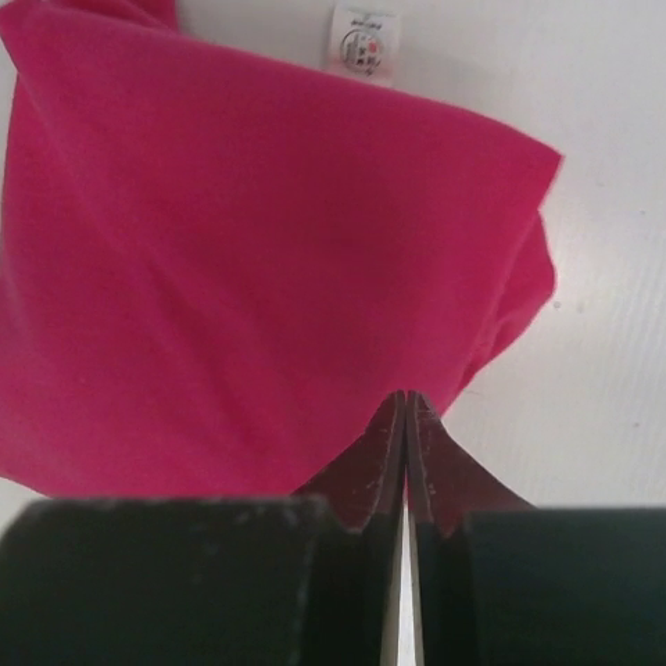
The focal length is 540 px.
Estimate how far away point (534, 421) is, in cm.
25.4
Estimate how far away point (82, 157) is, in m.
0.16
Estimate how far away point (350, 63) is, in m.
0.20
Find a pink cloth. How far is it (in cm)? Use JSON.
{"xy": [251, 246], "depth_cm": 17.1}
